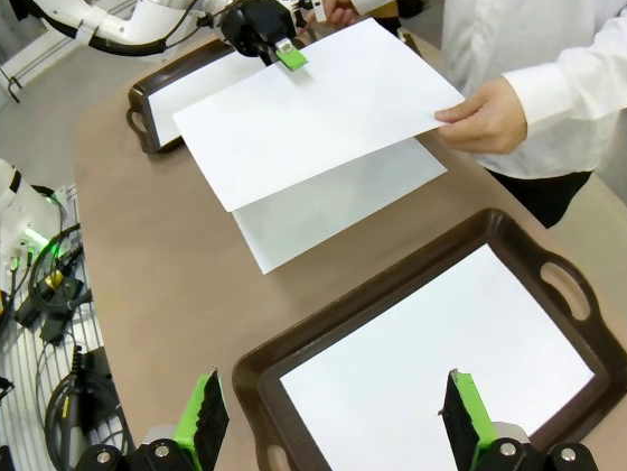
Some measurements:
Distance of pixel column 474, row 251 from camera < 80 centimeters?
yes
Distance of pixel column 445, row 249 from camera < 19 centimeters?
no
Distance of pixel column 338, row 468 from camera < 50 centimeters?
yes
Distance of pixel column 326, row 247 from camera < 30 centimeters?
no
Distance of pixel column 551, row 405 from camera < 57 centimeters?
yes
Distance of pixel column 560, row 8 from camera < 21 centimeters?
no
